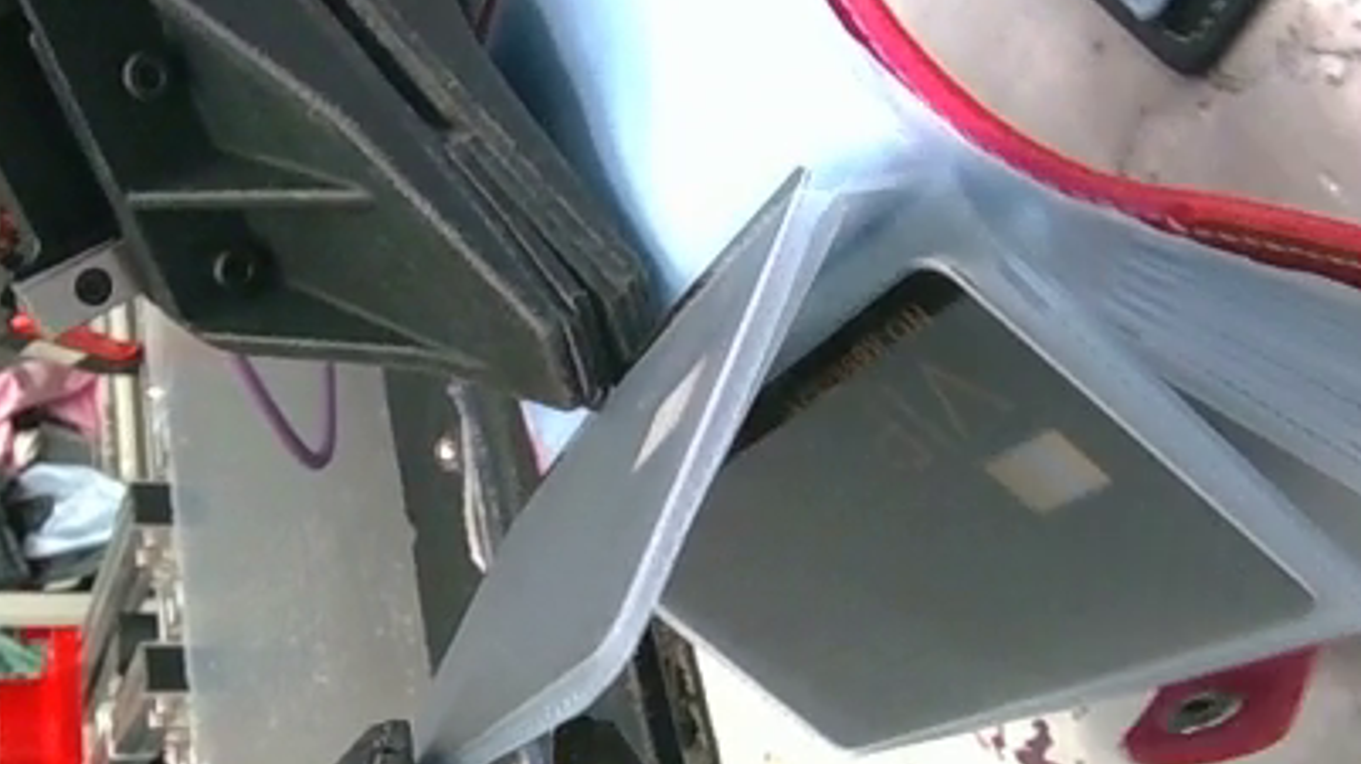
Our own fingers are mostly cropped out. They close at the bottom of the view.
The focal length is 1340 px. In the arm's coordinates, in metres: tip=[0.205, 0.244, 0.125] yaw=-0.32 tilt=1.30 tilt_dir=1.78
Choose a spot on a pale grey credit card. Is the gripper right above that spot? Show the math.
Pale grey credit card: at (931, 548)
Spot straight below the gripper: (1157, 732)
Error right in the picture ≈ 0.018 m (measured in the arm's xy plane; from this camera angle, the point appears left of the landing spot)
Error up in the picture ≈ 0.023 m
Picture right, in the arm's axes = (cos(yaw), sin(yaw)) = (cos(-0.32), sin(-0.32)) = (0.949, -0.315)
Picture up, in the arm's axes = (-sin(yaw), cos(yaw)) = (0.315, 0.949)
Move = error right · picture right + error up · picture up = 0.018 · (0.949, -0.315) + 0.023 · (0.315, 0.949) = (0.024, 0.016) m
Goal = tip + move = (0.205, 0.244) + (0.024, 0.016) = (0.229, 0.260) m
Length of the move = √(0.024² + 0.016²) = 0.029 m
Lined up (within 0.02 m)? 0.029 ≥ 0.02, so no
